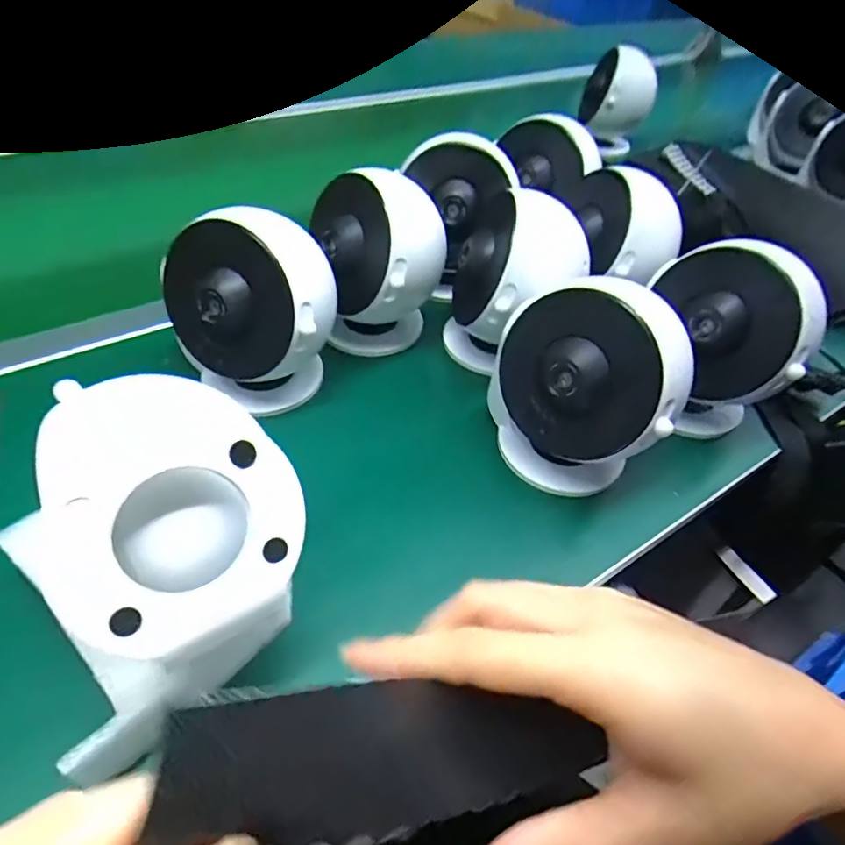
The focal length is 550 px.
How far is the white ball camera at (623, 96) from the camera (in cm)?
74.0
